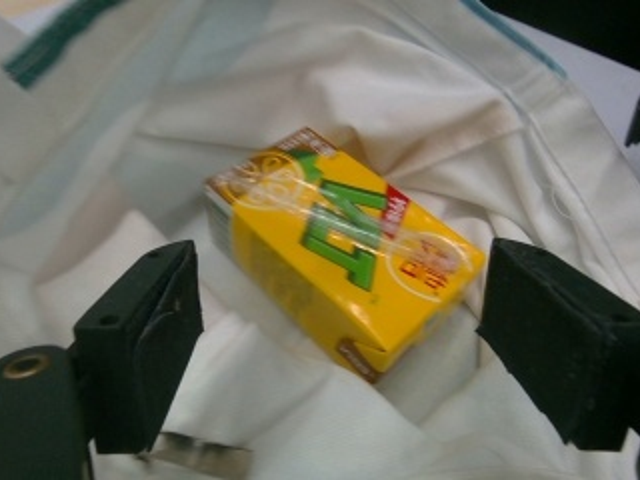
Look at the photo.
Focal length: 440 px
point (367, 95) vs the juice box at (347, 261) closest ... the juice box at (347, 261)
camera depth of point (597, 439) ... 7.3 cm
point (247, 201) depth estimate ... 18.1 cm
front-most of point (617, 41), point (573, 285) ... point (573, 285)
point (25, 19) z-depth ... 31.1 cm
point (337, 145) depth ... 22.3 cm
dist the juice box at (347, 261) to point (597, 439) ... 10.4 cm
